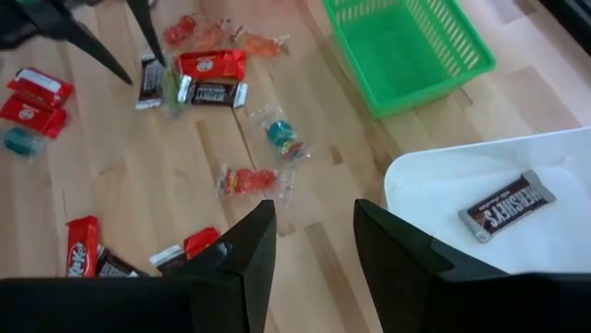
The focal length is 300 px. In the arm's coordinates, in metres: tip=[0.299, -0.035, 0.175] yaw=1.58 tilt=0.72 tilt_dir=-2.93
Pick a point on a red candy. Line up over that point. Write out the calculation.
Red candy: pixel (83, 232)
Where the gripper would land: (339, 251)
Gap right in the picture ~ -0.254 m
Gap up in the picture ~ 0.017 m
Picture right, in the arm's axes = (cos(yaw), sin(yaw)) = (cos(1.58), sin(1.58)) = (-0.009, 1.000)
Picture up, in the arm's axes = (-sin(yaw), cos(yaw)) = (-1.000, -0.009)
Move = gap right * picture right + gap up * picture up = -0.254 * (-0.009, 1.000) + 0.017 * (-1.000, -0.009) = (-0.015, -0.254) m
Target = tip + move = (0.299, -0.035) + (-0.015, -0.254) = (0.284, -0.289) m
Distance to move = sqrt((-0.015)**2 + (-0.254)**2) = 0.254 m
Already lined up (within 0.02 m)? 0.254 >= 0.02, so no
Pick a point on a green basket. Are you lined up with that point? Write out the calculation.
Green basket: pixel (416, 49)
Where the gripper would land: (339, 251)
Gap right in the picture ~ 0.092 m
Gap up in the picture ~ 0.208 m
Picture right, in the arm's axes = (cos(yaw), sin(yaw)) = (cos(1.58), sin(1.58)) = (-0.009, 1.000)
Picture up, in the arm's axes = (-sin(yaw), cos(yaw)) = (-1.000, -0.009)
Move = gap right * picture right + gap up * picture up = 0.092 * (-0.009, 1.000) + 0.208 * (-1.000, -0.009) = (-0.209, 0.090) m
Target = tip + move = (0.299, -0.035) + (-0.209, 0.090) = (0.090, 0.055) m
Distance to move = sqrt((-0.209)**2 + 0.090**2) = 0.228 m
Lined up (within 0.02 m)? 0.228 >= 0.02, so no
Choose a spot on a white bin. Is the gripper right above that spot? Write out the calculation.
White bin: pixel (440, 179)
Where the gripper would land: (339, 251)
Gap right in the picture ~ 0.096 m
Gap up in the picture ~ 0.062 m
Picture right, in the arm's axes = (cos(yaw), sin(yaw)) = (cos(1.58), sin(1.58)) = (-0.009, 1.000)
Picture up, in the arm's axes = (-sin(yaw), cos(yaw)) = (-1.000, -0.009)
Move = gap right * picture right + gap up * picture up = 0.096 * (-0.009, 1.000) + 0.062 * (-1.000, -0.009) = (-0.063, 0.095) m
Target = tip + move = (0.299, -0.035) + (-0.063, 0.095) = (0.236, 0.060) m
Distance to move = sqrt((-0.063)**2 + 0.095**2) = 0.114 m
Lined up (within 0.02 m)? 0.114 >= 0.02, so no
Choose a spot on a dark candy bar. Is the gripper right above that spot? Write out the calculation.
Dark candy bar: pixel (524, 195)
Where the gripper would land: (339, 251)
Gap right in the picture ~ 0.162 m
Gap up in the picture ~ 0.045 m
Picture right, in the arm's axes = (cos(yaw), sin(yaw)) = (cos(1.58), sin(1.58)) = (-0.009, 1.000)
Picture up, in the arm's axes = (-sin(yaw), cos(yaw)) = (-1.000, -0.009)
Move = gap right * picture right + gap up * picture up = 0.162 * (-0.009, 1.000) + 0.045 * (-1.000, -0.009) = (-0.046, 0.162) m
Target = tip + move = (0.299, -0.035) + (-0.046, 0.162) = (0.253, 0.127) m
Distance to move = sqrt((-0.046)**2 + 0.162**2) = 0.168 m
Lined up (within 0.02 m)? 0.168 >= 0.02, so no
